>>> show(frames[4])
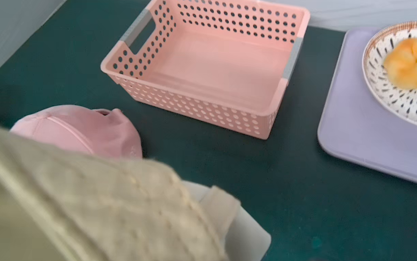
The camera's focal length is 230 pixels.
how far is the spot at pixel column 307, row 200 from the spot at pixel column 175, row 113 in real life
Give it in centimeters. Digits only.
27.2
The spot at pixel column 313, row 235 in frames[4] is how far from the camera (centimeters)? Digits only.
28.6
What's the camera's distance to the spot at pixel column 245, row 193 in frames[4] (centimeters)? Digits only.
33.8
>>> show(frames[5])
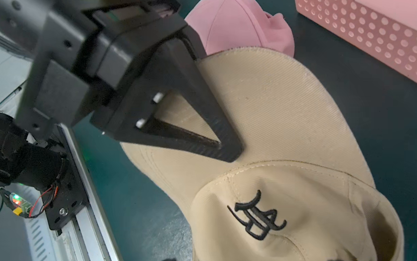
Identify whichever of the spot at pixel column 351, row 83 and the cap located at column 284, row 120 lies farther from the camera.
spot at pixel column 351, row 83
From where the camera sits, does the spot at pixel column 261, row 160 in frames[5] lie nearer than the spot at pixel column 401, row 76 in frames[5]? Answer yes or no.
Yes
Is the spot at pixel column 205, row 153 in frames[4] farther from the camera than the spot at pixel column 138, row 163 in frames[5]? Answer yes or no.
Yes
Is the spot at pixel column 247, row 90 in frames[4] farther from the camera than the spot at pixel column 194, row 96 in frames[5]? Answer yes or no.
Yes
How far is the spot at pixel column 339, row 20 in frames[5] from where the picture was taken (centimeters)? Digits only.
33.5
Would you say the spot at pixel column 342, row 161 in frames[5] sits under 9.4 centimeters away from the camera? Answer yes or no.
No
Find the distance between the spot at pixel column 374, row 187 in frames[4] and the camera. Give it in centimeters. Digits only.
29.4
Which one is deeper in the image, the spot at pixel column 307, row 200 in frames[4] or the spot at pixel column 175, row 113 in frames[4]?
spot at pixel column 175, row 113 in frames[4]
